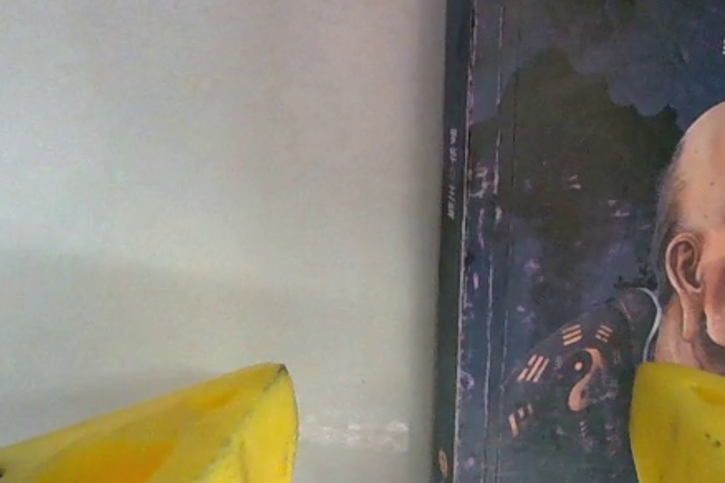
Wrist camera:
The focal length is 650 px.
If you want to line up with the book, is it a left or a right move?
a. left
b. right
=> b. right
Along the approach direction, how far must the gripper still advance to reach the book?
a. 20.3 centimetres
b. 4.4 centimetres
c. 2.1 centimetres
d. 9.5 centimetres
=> b. 4.4 centimetres
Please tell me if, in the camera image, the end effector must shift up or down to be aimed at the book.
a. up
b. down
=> a. up
